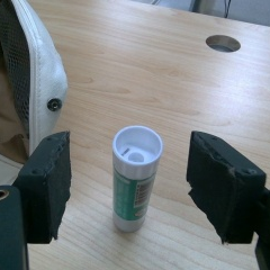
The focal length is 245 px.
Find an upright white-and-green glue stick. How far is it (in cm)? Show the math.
Position in the image: (135, 180)
Edge pixels: (112, 179), (154, 179)
Span in pixels = 154 - 112 = 42 px
True span ≈ 2.3 cm
Depth = focal length * true span / span in pixels = 245 * 2.3 / 42 = 13.4 cm
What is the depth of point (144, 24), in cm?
40.2
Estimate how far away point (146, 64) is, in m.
0.328
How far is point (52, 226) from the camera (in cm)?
7.4
